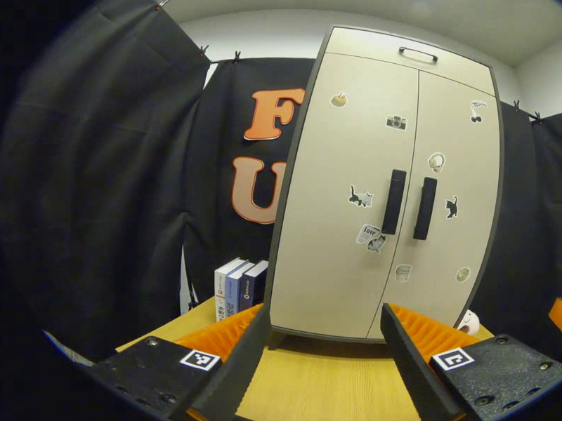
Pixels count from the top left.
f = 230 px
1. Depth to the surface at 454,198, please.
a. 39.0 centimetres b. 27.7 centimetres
a. 39.0 centimetres
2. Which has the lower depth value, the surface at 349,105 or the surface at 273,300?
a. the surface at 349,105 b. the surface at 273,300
a. the surface at 349,105
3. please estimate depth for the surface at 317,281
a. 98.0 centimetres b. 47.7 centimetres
b. 47.7 centimetres
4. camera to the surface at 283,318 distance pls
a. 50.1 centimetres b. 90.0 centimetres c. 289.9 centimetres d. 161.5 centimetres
a. 50.1 centimetres
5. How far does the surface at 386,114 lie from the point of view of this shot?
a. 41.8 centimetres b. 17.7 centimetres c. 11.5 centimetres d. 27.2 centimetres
a. 41.8 centimetres
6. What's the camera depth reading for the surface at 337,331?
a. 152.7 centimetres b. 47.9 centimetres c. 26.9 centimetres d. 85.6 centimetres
b. 47.9 centimetres
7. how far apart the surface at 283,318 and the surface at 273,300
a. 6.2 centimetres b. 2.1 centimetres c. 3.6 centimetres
a. 6.2 centimetres
